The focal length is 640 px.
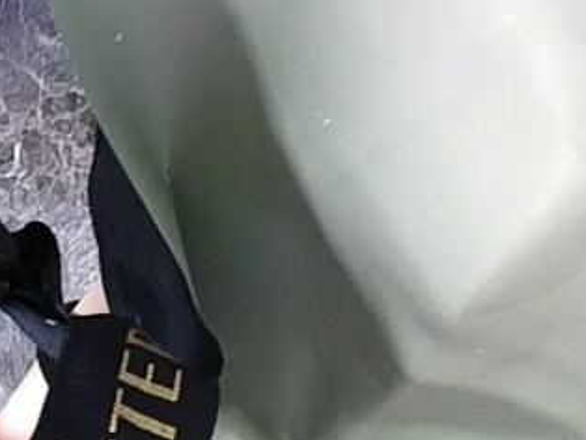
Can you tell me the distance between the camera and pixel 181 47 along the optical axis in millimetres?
119

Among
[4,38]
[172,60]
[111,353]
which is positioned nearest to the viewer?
[111,353]

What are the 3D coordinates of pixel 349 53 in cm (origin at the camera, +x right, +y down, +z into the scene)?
(1.1, -2.9, 11.2)

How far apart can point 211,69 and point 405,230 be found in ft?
0.16

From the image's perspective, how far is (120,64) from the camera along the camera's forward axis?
11.9 cm

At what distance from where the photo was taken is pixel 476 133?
0.10m

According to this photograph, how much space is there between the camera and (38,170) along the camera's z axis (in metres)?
0.24

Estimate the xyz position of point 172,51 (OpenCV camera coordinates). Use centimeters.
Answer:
(-2.3, -3.3, 11.9)

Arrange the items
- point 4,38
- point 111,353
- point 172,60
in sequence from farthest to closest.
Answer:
point 4,38 → point 172,60 → point 111,353

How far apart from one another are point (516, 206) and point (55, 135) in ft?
0.62

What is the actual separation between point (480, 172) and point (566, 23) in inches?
1.11

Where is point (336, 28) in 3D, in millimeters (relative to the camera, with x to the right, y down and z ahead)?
(9, -34, 112)

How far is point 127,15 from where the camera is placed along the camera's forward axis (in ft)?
0.38

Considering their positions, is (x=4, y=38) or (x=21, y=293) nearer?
(x=21, y=293)

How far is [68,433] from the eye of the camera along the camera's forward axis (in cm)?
8.3

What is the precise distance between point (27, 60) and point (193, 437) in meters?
0.21

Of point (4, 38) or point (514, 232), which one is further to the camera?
point (4, 38)

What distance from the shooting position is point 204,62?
121 millimetres

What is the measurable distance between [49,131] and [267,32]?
0.15m

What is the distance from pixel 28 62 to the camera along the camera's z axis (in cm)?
24.9

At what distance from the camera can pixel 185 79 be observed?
122mm
